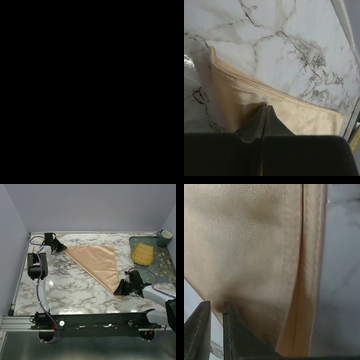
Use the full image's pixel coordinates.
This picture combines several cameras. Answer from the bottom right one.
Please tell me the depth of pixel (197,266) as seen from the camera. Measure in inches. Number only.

6.0

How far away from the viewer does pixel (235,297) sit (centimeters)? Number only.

14.5

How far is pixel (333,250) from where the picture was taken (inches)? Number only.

4.5

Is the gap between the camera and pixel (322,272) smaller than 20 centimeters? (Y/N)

Y.

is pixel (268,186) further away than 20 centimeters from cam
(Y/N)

N.

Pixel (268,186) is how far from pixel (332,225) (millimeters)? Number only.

28

